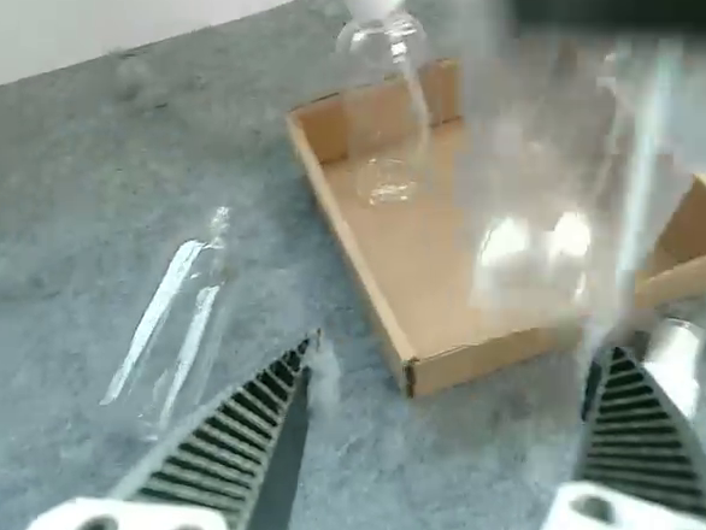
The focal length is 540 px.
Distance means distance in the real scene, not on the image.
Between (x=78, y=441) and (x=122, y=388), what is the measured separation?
28 mm

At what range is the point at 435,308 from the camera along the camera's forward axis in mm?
257

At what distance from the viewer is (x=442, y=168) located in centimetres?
30.7

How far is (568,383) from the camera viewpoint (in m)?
0.234

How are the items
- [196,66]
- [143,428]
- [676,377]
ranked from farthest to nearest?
[196,66] → [143,428] → [676,377]

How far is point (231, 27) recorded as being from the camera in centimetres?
40.7

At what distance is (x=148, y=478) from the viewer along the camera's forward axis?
82 millimetres

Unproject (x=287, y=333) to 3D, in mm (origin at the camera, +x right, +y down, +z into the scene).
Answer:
(-31, 32, 259)

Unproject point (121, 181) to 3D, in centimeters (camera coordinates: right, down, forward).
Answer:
(-13.9, -5.0, 32.5)

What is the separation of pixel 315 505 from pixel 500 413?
0.085 m

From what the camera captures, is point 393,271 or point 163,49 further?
point 163,49

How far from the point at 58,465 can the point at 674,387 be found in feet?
0.832

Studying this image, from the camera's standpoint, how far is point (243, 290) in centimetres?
27.4

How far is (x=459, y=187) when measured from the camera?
298 mm

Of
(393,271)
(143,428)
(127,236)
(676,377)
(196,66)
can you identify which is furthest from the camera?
(196,66)

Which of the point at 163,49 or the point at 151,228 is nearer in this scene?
the point at 151,228

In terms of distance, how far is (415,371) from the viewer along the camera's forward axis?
20.6 centimetres

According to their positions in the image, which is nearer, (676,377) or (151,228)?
(676,377)

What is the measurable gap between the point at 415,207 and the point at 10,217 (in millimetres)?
234

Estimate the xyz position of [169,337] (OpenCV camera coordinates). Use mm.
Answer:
(-89, 35, 263)

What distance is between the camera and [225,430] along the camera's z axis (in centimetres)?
9.5

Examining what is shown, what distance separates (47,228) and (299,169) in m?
0.147

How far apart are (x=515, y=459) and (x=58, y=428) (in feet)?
0.647
